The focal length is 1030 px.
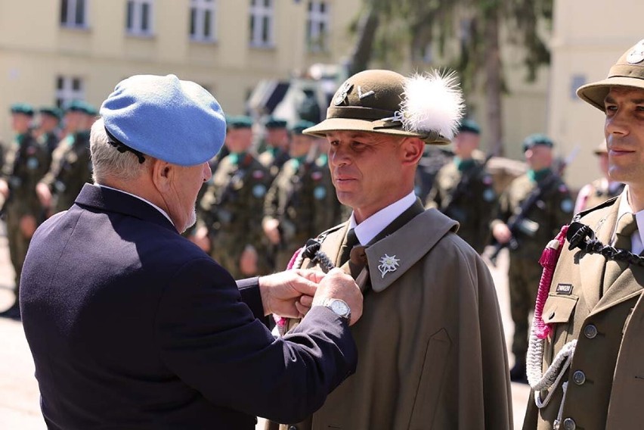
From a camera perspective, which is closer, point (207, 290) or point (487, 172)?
point (207, 290)

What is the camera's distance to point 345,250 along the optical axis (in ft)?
11.3

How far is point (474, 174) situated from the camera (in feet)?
32.4

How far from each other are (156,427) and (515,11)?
82.8 feet

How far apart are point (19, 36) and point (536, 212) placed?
22675 mm

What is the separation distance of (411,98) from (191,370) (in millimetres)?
1201

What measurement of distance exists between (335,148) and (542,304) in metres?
0.85

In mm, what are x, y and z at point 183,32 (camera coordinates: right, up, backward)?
(-4374, 5756, -32375)

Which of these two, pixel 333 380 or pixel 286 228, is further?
pixel 286 228

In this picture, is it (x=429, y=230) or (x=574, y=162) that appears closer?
(x=429, y=230)

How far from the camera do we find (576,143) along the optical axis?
21.1 m

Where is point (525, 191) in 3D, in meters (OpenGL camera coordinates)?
(1.81, 0.21, -9.12)

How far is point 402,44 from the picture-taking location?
86.4 feet

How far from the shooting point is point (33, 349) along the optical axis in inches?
113

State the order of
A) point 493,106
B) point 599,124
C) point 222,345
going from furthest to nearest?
point 493,106
point 599,124
point 222,345

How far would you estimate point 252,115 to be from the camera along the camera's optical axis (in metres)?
26.2

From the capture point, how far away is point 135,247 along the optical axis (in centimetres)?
269

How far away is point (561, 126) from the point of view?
69.7 feet

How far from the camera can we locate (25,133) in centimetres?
1177

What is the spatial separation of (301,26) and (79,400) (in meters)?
32.2

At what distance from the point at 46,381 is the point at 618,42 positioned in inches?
748

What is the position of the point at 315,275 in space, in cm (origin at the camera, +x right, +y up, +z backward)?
(-2, -19, -324)

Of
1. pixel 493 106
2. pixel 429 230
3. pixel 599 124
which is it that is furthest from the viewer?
pixel 493 106
